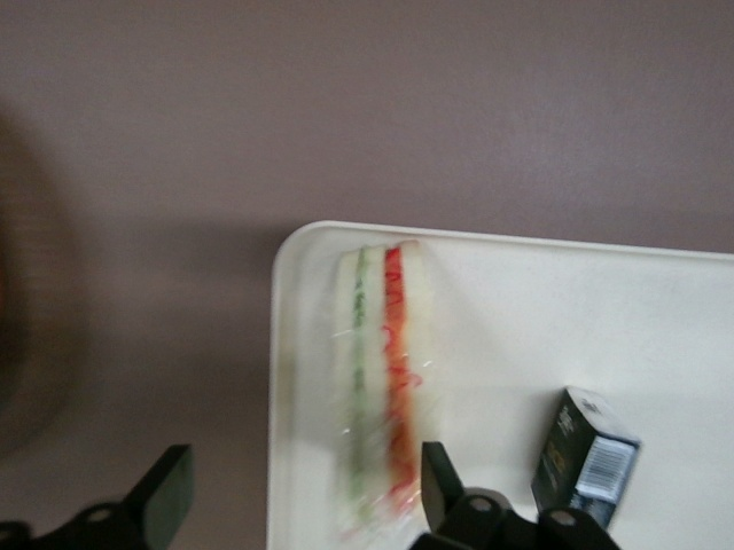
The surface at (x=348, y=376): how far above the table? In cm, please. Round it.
4
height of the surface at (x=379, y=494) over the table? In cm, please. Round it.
7
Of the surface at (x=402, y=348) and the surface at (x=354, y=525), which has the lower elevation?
surface at (x=402, y=348)
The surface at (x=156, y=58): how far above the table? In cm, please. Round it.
0
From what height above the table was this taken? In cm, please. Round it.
27
